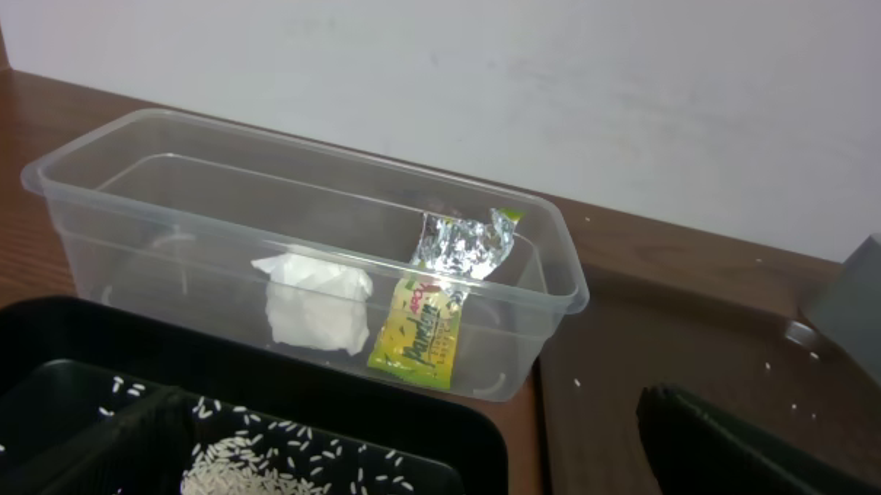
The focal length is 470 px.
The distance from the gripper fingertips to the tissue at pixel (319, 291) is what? 18.1 centimetres
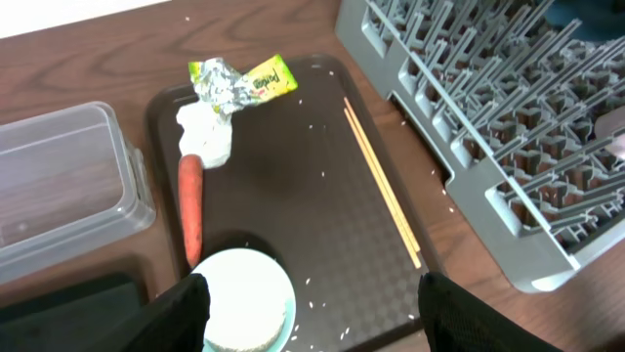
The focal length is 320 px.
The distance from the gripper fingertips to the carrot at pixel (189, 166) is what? 33.6 centimetres
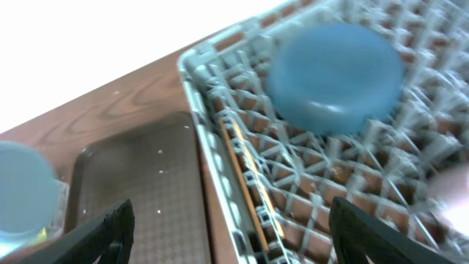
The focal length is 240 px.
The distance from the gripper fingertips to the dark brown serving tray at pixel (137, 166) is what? 44.2 centimetres
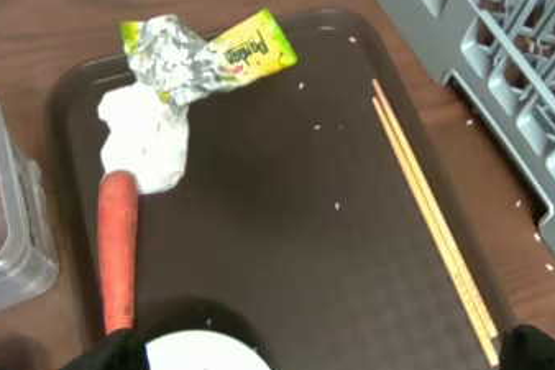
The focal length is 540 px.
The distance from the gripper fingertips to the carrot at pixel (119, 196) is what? 33.8 centimetres
